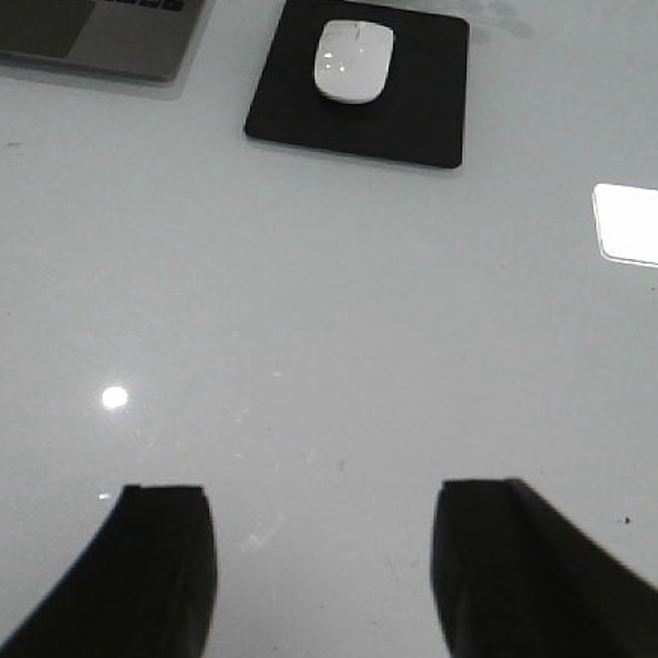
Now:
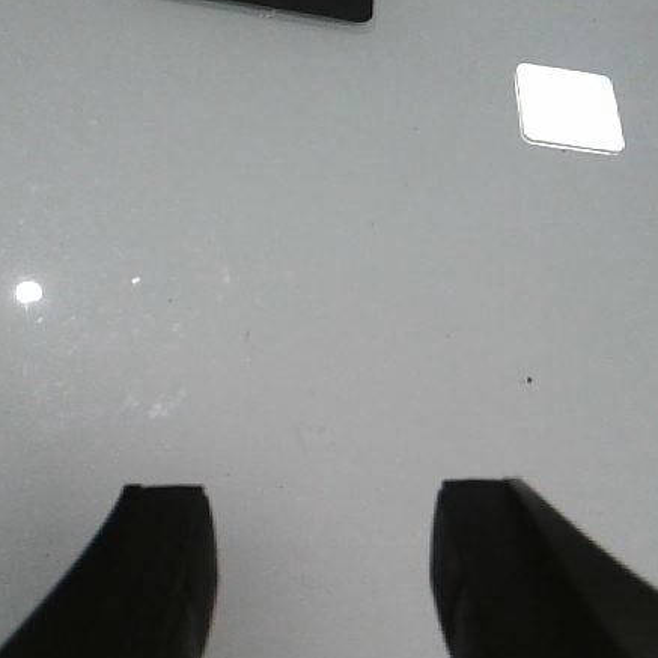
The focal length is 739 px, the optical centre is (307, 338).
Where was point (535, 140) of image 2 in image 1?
[616, 258]
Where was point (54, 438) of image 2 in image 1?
hidden
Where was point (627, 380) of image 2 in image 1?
out of view
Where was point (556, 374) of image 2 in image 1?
[651, 495]
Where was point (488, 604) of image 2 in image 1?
on the gripper
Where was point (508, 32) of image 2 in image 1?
[586, 157]
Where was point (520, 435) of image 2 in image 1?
hidden
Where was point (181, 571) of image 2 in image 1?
on the gripper
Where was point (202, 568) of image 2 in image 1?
on the gripper
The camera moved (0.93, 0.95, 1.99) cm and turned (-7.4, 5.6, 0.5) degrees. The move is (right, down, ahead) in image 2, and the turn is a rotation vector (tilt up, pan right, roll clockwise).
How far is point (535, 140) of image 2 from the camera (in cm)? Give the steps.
Same point in image 1: (616, 258)
Lens distortion: small
With the camera's turn undone = (616, 258) rotated by (7.4, -5.6, -0.5) degrees = (539, 162)
Disparity in y = 162 - 140 = 22 px
Pixels from centre = 162 - 338 = -176 px
Depth = (focal length * move down - pixels from centre * move ahead) / disparity = (739 * 0.95 - (-176) * 1.99) / 22 = (702.05 - (-350.24)) / 22 = 1052.29 / 22 = 47.8 cm
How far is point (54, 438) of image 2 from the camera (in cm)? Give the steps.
Same point in image 1: hidden, so can't triangulate
Estimated depth ~ 34.0 cm
